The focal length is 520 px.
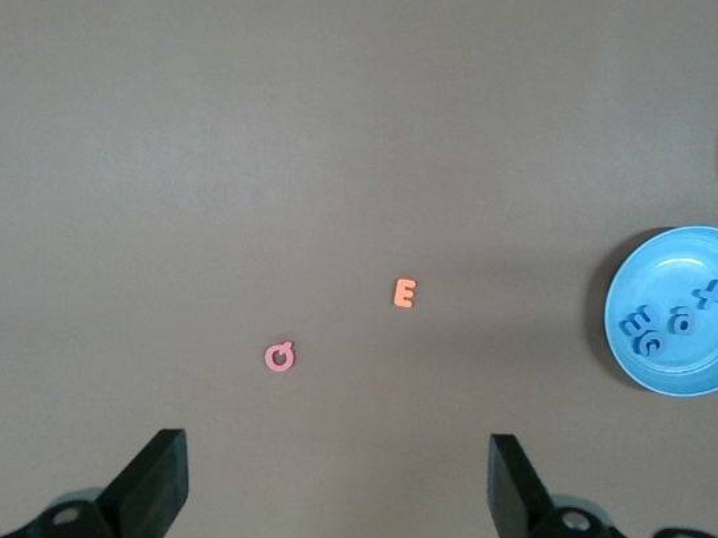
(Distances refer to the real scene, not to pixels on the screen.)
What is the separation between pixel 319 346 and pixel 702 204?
0.474 meters

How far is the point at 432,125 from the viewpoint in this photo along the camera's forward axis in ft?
1.876

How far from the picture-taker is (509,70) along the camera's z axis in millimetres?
564

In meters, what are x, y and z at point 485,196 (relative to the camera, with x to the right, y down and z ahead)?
(0.144, -0.082, 0.581)

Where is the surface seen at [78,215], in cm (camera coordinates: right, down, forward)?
(-31.9, -6.1, 58.9)

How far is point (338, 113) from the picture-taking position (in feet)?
1.876

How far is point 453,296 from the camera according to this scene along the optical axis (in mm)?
596

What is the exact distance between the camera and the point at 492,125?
1.874 ft

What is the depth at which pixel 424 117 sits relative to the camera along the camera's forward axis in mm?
571

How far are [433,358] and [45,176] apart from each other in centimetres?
49.0

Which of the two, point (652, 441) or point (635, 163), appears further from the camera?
point (652, 441)

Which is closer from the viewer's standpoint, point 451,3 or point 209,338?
point 451,3

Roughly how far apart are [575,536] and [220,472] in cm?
60.0

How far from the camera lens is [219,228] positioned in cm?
58.9

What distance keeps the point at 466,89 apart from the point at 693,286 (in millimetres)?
349

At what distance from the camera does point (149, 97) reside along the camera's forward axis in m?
0.572

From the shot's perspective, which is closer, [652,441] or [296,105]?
[296,105]

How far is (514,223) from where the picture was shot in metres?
0.585

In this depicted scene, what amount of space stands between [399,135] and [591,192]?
23.0 cm

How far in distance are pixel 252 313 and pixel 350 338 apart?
0.118 meters

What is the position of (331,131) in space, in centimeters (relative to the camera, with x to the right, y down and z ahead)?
(-3.0, -15.4, 57.4)
